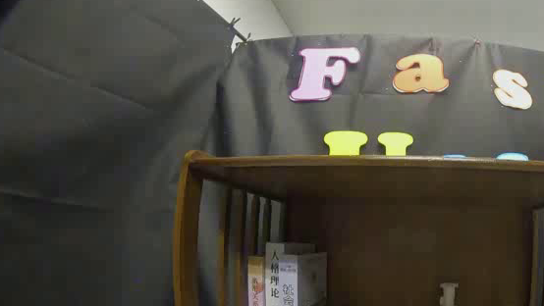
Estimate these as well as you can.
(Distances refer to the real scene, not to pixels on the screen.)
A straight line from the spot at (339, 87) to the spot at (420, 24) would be 156.8 centimeters long.
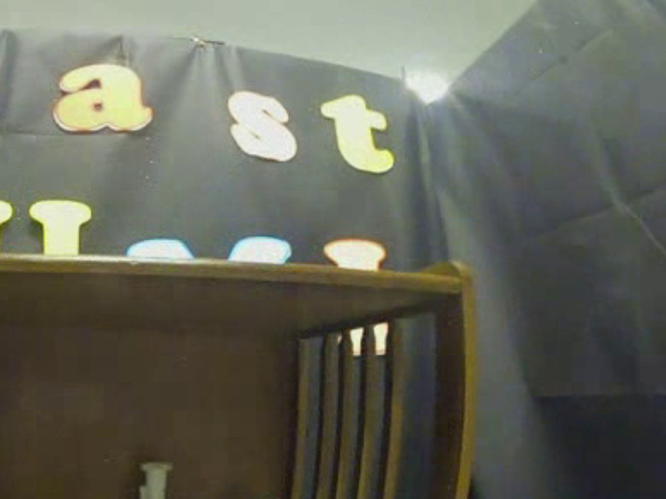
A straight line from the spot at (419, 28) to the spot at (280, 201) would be 170.6 centimeters long.
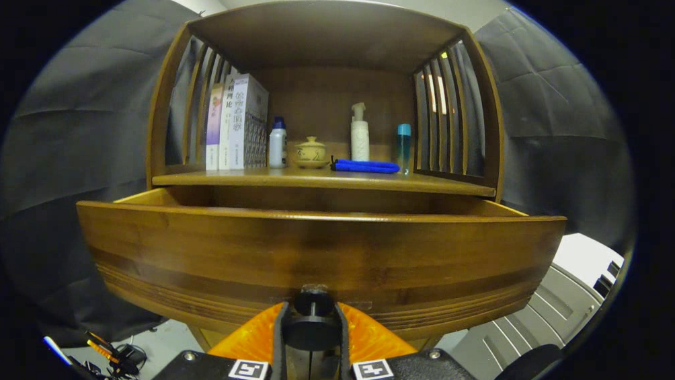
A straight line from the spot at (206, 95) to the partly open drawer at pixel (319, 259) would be 47.9 centimeters long.
